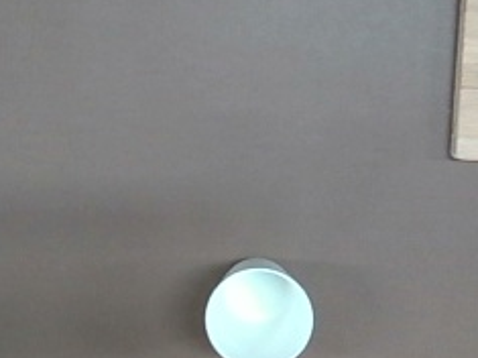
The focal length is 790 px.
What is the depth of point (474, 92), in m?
0.612
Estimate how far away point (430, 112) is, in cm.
62.0
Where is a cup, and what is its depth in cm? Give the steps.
Pixel: (261, 312)
Endpoints: (221, 281), (296, 356)
Size in pixels = sqrt((296 - 221)^2 + (356 - 281)^2) = 106 px
Real size ≈ 7.6 cm
Depth = focal length * real size / size in pixels = 790 * 7.6 / 106 = 56.6 cm
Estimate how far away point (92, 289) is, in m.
0.638
